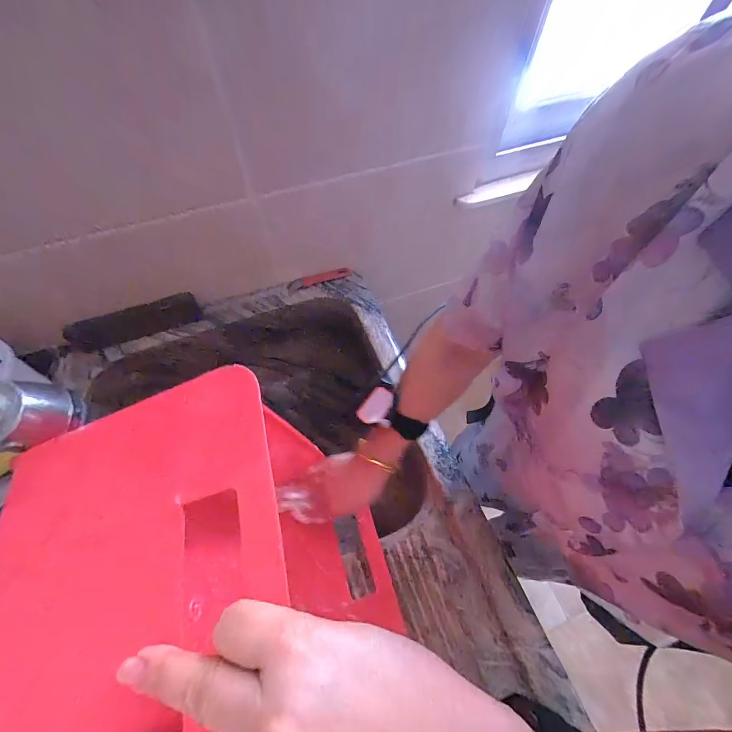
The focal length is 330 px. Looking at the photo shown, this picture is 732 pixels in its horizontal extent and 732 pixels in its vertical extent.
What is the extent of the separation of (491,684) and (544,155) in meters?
0.840

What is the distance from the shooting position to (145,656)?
0.153 m

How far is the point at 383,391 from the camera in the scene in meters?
0.380

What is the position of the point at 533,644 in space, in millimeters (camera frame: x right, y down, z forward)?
(195, 324, 390)

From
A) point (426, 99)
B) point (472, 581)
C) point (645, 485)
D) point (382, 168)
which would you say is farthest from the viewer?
point (382, 168)

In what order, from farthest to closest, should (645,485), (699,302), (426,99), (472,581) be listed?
(472,581)
(426,99)
(645,485)
(699,302)

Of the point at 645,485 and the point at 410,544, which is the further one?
the point at 410,544

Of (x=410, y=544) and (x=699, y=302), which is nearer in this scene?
(x=699, y=302)

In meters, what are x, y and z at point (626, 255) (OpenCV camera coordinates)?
(0.146, -0.062, 0.187)

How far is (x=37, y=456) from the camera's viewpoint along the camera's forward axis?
215 mm

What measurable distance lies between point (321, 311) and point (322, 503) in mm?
355

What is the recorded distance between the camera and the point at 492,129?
550 millimetres

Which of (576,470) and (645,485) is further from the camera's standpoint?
(576,470)

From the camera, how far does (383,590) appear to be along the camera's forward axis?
0.446 metres

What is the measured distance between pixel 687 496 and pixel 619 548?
0.223 ft

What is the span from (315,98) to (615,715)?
166.2 centimetres

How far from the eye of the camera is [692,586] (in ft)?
0.618

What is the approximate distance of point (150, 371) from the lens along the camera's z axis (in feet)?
2.037

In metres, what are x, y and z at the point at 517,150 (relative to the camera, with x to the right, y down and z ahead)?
(0.279, -0.396, 0.615)

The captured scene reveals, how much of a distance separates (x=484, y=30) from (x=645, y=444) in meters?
0.433

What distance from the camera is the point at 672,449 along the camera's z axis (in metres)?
0.180

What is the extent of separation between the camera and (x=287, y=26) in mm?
245

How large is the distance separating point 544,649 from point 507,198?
69.6cm
